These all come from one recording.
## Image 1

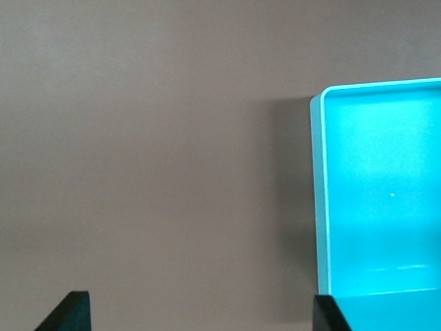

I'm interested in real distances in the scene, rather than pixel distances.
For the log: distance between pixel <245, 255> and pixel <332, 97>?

My estimate is 26 cm.

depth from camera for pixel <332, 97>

The depth is 52 cm.

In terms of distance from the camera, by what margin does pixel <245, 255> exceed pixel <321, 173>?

Depth difference is 10 cm.

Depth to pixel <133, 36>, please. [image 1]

It's 51 cm away.

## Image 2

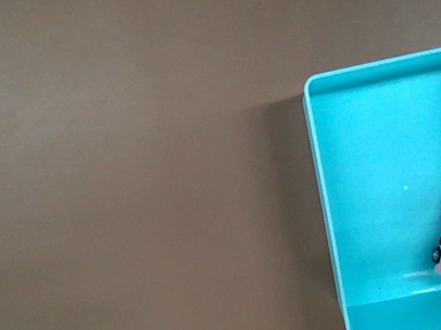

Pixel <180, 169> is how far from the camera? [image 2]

Depth: 57 cm.

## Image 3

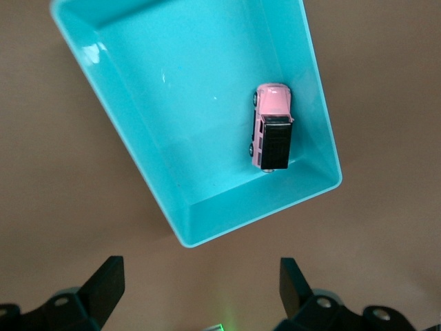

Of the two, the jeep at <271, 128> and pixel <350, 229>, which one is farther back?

That's pixel <350, 229>.

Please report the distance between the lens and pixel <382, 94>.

Approximately 44 cm.

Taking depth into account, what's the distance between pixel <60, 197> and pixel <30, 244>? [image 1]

About 9 cm.

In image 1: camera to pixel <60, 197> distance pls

I'd estimate 55 cm.

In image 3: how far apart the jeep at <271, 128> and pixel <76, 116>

Close to 28 cm.

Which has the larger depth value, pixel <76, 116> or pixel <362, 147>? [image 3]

It's pixel <362, 147>.

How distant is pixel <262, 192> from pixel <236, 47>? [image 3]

About 22 cm, straight-line.

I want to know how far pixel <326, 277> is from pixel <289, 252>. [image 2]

Around 6 cm.

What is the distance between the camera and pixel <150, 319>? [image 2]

I'd say 59 cm.

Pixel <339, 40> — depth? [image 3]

40 cm, roughly.

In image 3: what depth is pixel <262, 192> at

It's 41 cm away.

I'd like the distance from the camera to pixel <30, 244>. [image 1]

Estimated at 56 cm.

